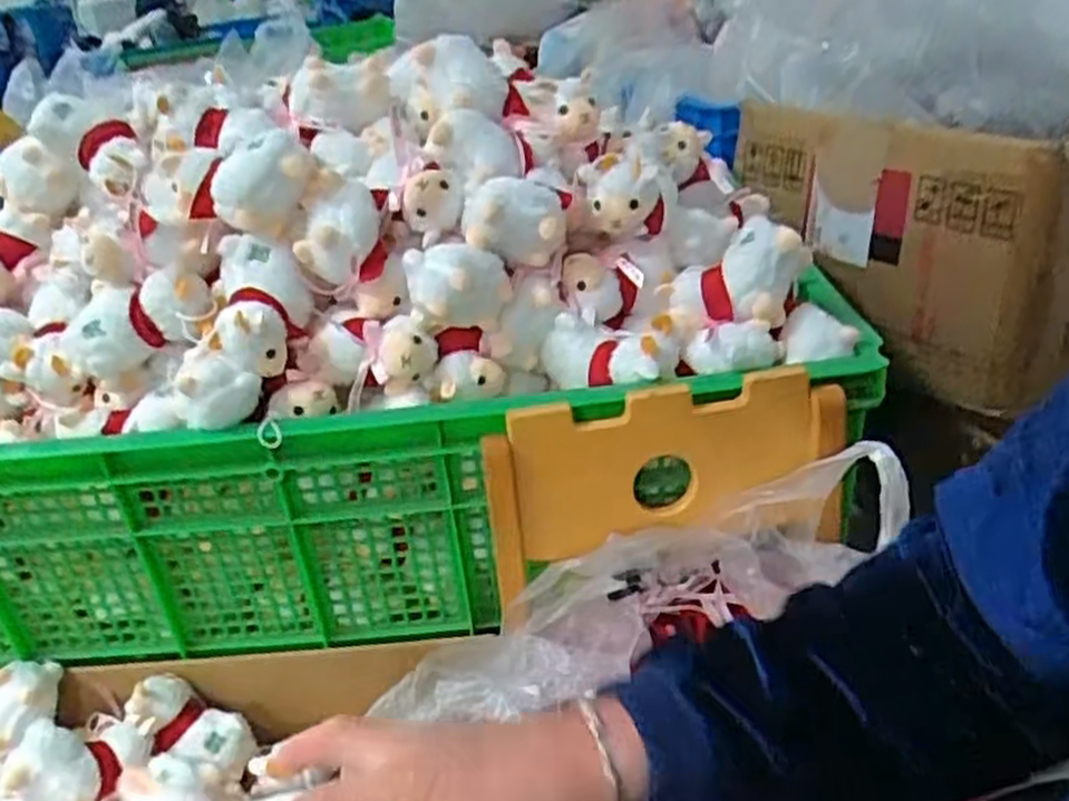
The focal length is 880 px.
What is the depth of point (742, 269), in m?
0.711
